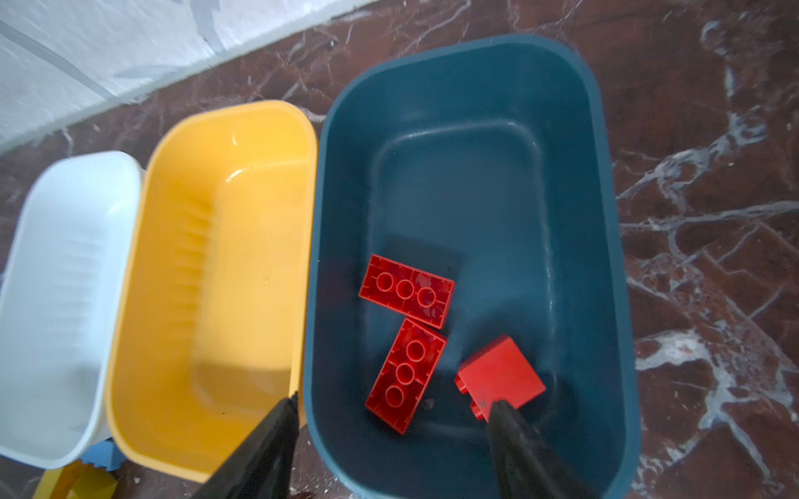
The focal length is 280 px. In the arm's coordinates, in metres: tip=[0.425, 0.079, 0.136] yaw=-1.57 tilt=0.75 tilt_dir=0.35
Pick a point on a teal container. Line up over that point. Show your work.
Teal container: pixel (464, 181)
Spot straight below the gripper: (433, 365)
Gap right in the image ≈ 0.029 m
Gap up in the image ≈ 0.128 m
Image right, in the arm's axes = (cos(yaw), sin(yaw)) = (cos(-1.57), sin(-1.57)) = (0.001, -1.000)
Image up, in the arm's axes = (-sin(yaw), cos(yaw)) = (1.000, 0.001)
Move = gap right * image right + gap up * image up = 0.029 * (0.001, -1.000) + 0.128 * (1.000, 0.001) = (0.128, -0.029) m
Goal = tip + move = (0.425, 0.079) + (0.128, -0.029) = (0.553, 0.050) m
Length of the move = sqrt(0.128^2 + (-0.029)^2) = 0.131 m
Lined up to begin with (within 0.02 m)? 0.131 >= 0.02, so no
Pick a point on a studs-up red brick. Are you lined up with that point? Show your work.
Studs-up red brick: pixel (497, 375)
Spot straight below the gripper: (433, 365)
Gap right in the image ≈ 0.040 m
Gap up in the image ≈ -0.002 m
Image right, in the arm's axes = (cos(yaw), sin(yaw)) = (cos(-1.57), sin(-1.57)) = (0.001, -1.000)
Image up, in the arm's axes = (-sin(yaw), cos(yaw)) = (1.000, 0.001)
Move = gap right * image right + gap up * image up = 0.040 * (0.001, -1.000) + (-0.002) * (1.000, 0.001) = (-0.002, -0.040) m
Goal = tip + move = (0.425, 0.079) + (-0.002, -0.040) = (0.423, 0.039) m
Length of the move = sqrt((-0.002)^2 + (-0.040)^2) = 0.040 m
Lined up (within 0.02 m)? 0.040 >= 0.02, so no
